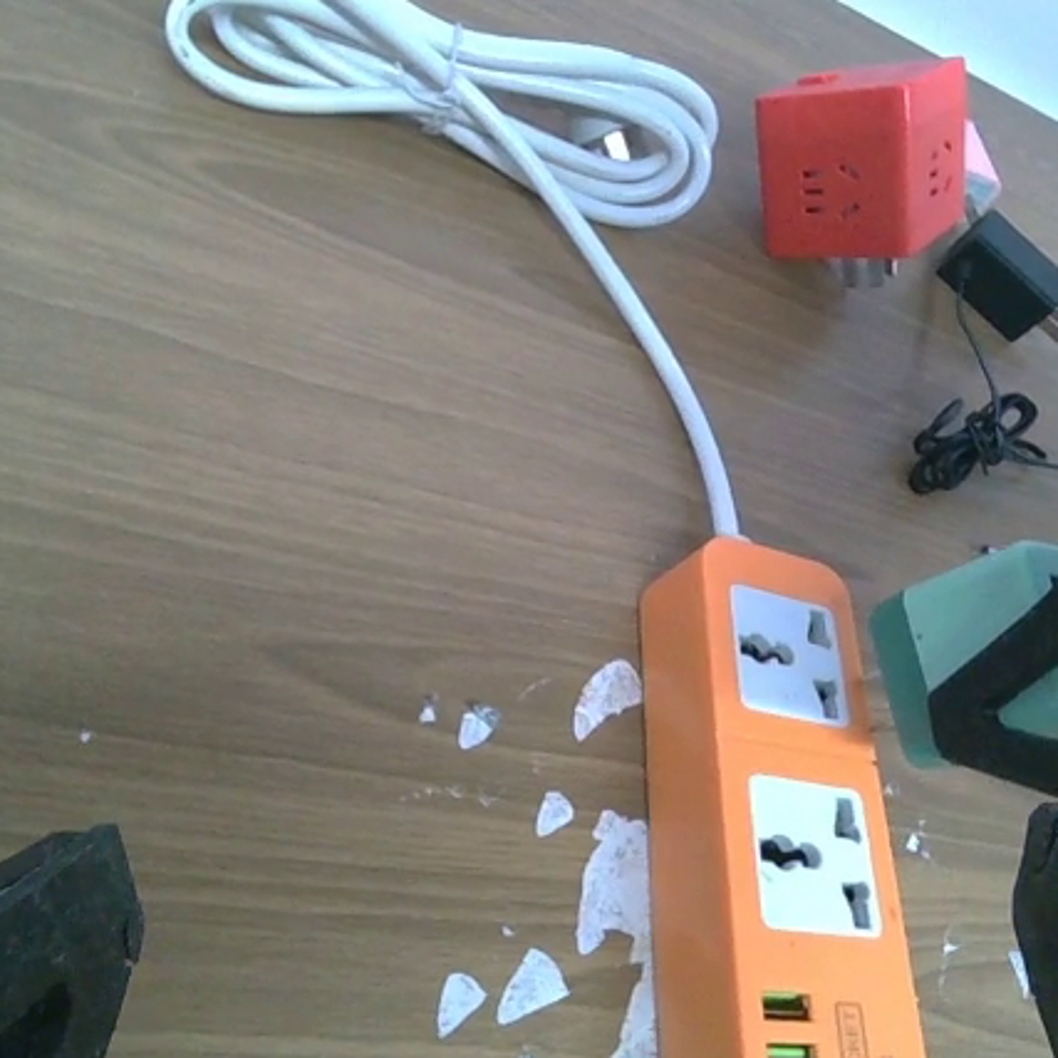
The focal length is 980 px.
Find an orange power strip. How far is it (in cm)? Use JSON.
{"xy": [784, 977], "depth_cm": 20.2}
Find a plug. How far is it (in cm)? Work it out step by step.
Location: (994, 263)
Edge pixels: (985, 317), (1044, 253)
Size in pixels = √((1044 − 985)² + (317 − 253)²) = 87 px
Actual size ≈ 3.7 cm
Depth = focal length × actual size / size in pixels = 980 × 3.7 / 87 = 41.7 cm
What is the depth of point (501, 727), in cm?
23.5
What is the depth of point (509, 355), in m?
0.294
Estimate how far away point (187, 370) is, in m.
0.241
